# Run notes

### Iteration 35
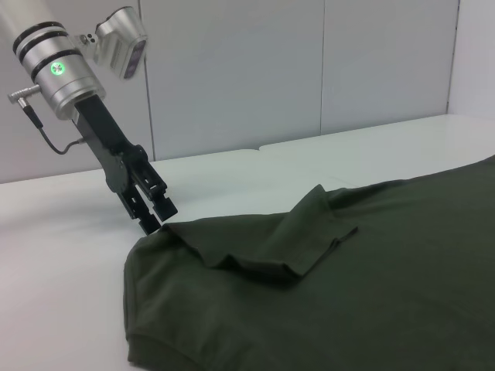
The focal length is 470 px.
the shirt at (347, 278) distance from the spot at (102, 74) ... 22.6 inches.

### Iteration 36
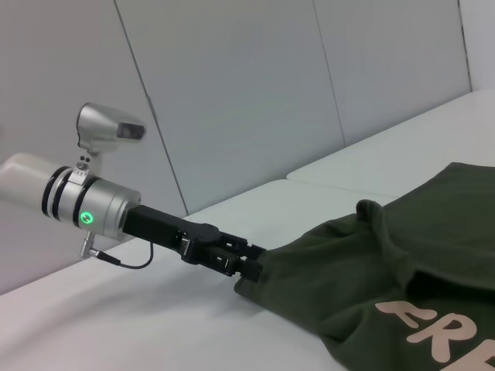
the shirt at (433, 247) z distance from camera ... 19.6 inches.
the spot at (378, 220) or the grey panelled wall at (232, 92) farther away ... The grey panelled wall at (232, 92).

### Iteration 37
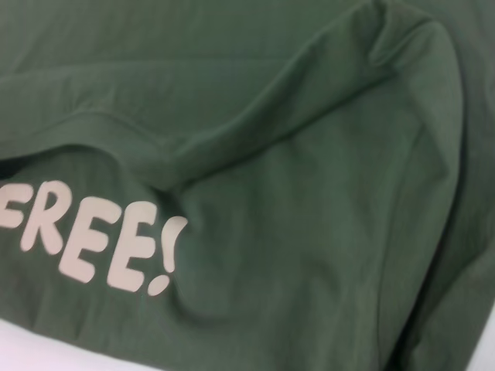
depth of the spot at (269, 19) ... 11.9 inches.
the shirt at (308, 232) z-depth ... 9.5 inches.
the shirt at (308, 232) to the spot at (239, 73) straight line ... 4.6 inches.
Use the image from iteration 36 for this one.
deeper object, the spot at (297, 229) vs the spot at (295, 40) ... The spot at (295, 40).
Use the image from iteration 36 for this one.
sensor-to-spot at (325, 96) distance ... 39.4 inches.

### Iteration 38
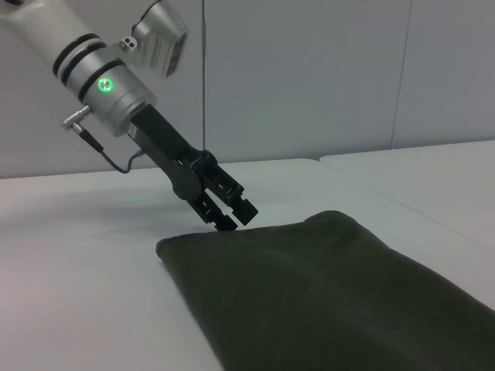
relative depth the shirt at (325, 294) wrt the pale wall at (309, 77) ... -17.0 inches.
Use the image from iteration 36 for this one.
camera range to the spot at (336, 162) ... 37.1 inches.

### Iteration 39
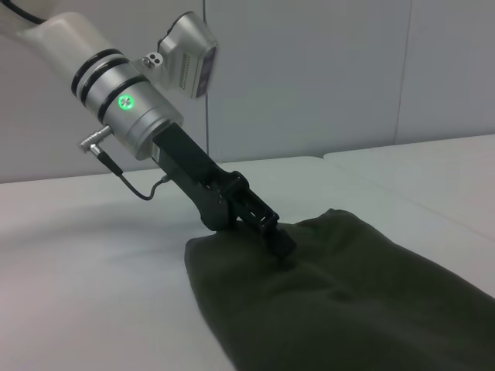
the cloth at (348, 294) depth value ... 15.8 inches.
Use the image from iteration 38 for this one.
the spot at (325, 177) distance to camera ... 29.7 inches.
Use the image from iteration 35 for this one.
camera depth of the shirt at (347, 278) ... 17.1 inches.
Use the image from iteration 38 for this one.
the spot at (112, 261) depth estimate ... 18.7 inches.
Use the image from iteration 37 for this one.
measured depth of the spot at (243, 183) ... 10.7 inches.
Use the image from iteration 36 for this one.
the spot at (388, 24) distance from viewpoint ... 41.3 inches.
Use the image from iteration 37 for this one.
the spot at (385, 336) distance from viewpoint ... 8.3 inches.
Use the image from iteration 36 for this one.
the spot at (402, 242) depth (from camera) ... 20.7 inches.
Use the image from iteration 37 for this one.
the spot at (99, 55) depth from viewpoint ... 14.5 inches.
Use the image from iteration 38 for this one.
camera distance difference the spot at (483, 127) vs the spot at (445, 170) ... 8.6 inches.
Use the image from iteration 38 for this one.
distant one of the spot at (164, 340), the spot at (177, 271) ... The spot at (177, 271).
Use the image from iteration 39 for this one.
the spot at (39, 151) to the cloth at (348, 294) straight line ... 20.7 inches.
